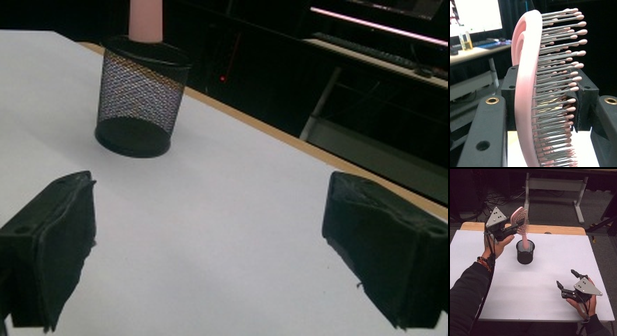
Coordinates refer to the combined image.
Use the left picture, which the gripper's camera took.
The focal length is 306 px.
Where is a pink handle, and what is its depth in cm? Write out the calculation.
Pixel: (146, 17)
Edges: (129, 21), (161, 21)
Size in pixels = 161 − 129 = 32 px
Actual size ≈ 2.7 cm
Distance from the camera = focal length × actual size ÷ size in pixels = 306 × 2.7 ÷ 32 = 25.8 cm
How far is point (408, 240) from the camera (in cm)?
6.6
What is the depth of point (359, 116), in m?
1.53
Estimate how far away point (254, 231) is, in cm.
25.5
